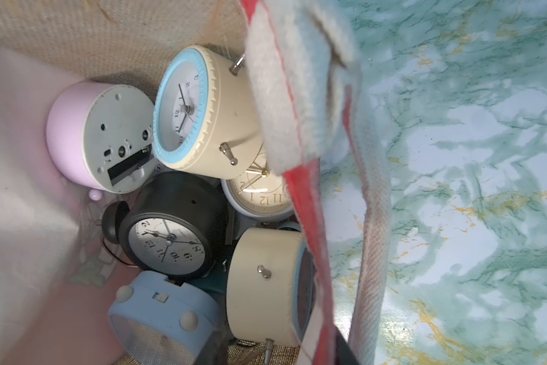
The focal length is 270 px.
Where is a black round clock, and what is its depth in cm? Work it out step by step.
Location: (171, 231)
Edge pixels: (112, 204), (224, 239)
Span in pixels = sqrt((224 - 112)^2 + (239 - 204)^2) = 117 px
Real span ≈ 10.6 cm
Distance = focal length * real span / span in pixels = 270 * 10.6 / 117 = 24.5 cm
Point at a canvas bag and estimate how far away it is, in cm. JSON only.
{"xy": [62, 5], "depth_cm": 12.4}
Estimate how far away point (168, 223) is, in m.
0.221
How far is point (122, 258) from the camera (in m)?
0.277
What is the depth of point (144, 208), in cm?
22.4
